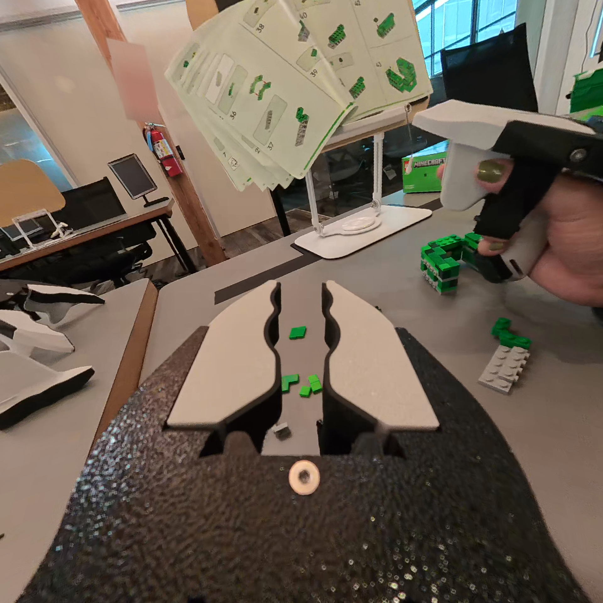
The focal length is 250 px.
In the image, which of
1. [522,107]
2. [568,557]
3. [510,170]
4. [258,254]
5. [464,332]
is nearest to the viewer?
[568,557]

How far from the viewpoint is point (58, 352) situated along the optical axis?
0.319 meters

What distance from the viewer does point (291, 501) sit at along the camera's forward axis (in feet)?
0.152

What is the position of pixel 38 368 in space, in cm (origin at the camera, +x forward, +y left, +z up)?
(22.9, 23.9, -6.1)

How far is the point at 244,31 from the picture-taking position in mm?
306

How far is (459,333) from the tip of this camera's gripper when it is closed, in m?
0.155

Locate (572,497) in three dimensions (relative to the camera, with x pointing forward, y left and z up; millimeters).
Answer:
(117, -126, -91)

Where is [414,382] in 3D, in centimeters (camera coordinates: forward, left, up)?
(7.4, -3.3, -2.4)

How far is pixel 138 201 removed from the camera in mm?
3095

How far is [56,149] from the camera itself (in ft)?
8.854

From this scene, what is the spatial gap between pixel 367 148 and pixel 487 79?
2114mm

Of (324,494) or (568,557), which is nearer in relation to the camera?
(324,494)

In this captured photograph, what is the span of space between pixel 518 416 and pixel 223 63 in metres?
0.462

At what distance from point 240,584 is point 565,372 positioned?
22.1 cm

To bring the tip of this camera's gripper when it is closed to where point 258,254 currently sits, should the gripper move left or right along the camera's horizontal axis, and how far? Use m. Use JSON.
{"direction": "left", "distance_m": 0.091}

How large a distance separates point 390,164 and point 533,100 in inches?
89.97

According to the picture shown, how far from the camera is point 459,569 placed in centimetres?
3.9

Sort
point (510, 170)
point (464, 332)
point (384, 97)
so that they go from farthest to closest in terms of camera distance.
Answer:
point (384, 97) → point (464, 332) → point (510, 170)

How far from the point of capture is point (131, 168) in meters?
2.266

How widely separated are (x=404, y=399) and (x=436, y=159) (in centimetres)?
60.2

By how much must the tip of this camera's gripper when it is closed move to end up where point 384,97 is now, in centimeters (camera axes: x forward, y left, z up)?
(24.3, -12.6, 30.3)

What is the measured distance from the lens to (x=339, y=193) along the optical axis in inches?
128.31

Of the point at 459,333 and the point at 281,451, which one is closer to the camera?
the point at 281,451

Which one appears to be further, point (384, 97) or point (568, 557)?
point (384, 97)

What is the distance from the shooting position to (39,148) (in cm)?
267.0

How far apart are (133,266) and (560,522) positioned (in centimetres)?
247.4

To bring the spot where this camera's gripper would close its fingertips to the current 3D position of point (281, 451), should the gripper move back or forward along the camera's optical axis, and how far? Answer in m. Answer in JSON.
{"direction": "forward", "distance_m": 0.027}
